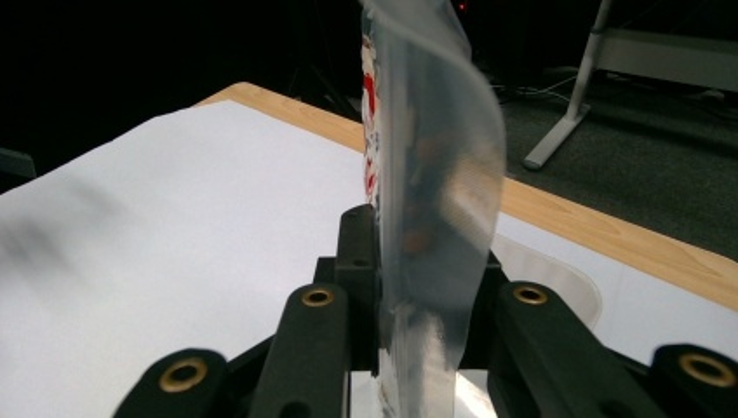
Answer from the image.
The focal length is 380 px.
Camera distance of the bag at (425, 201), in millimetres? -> Roughly 65 millimetres from the viewpoint.
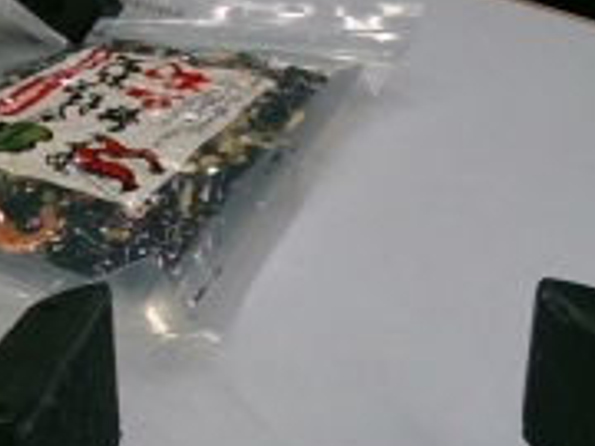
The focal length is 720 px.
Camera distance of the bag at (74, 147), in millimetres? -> Roughly 262 millimetres from the viewpoint.
